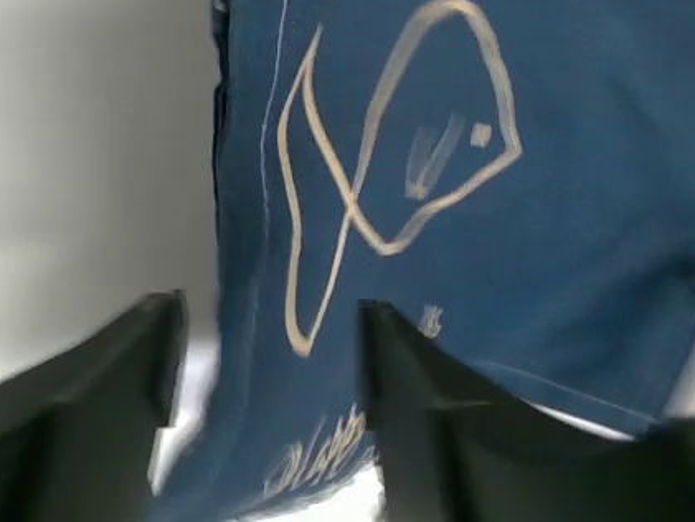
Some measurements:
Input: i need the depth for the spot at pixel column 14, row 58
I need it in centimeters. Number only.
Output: 26.2
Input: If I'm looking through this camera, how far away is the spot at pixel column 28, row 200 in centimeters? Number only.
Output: 28.5
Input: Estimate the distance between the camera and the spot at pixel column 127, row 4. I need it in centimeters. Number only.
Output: 28.5
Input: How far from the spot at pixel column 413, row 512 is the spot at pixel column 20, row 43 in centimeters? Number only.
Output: 25.9
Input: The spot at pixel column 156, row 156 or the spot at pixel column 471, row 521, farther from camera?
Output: spot at pixel column 156, row 156
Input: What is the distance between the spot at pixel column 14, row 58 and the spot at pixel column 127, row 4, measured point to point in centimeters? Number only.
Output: 5.7
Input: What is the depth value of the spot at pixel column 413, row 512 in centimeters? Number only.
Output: 9.0
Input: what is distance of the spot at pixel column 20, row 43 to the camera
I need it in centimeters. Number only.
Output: 26.1
